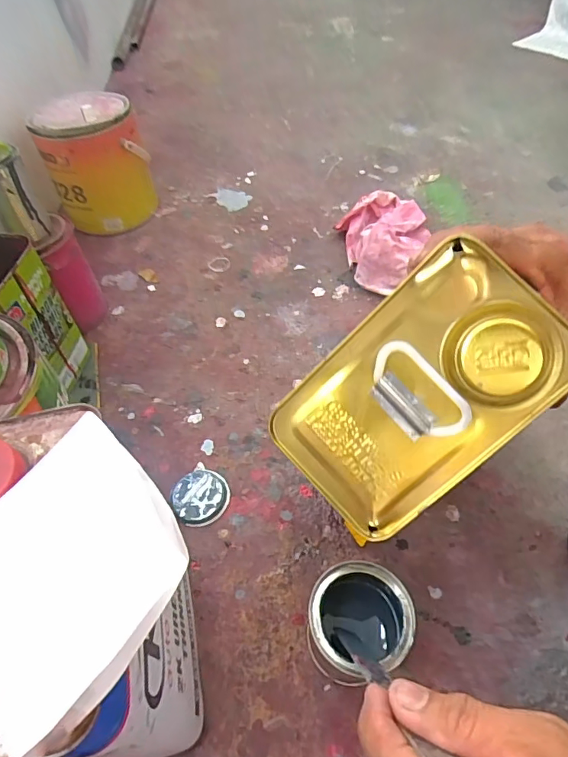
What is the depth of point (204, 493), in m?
0.487
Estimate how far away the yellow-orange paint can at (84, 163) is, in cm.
78.0
